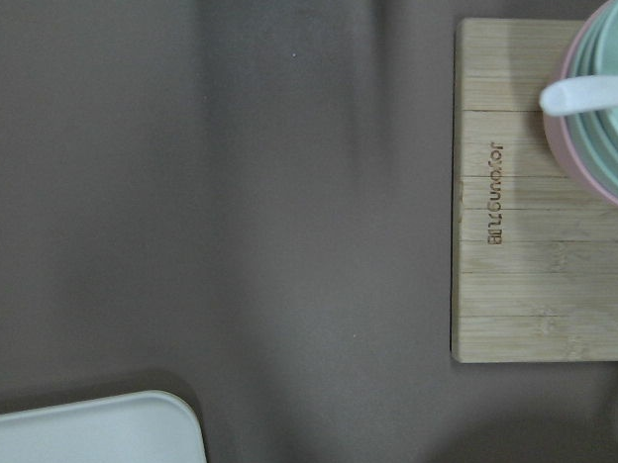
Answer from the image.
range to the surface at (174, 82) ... 316 millimeters.
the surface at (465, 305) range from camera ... 322 millimeters.
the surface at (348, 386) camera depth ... 334 millimeters.
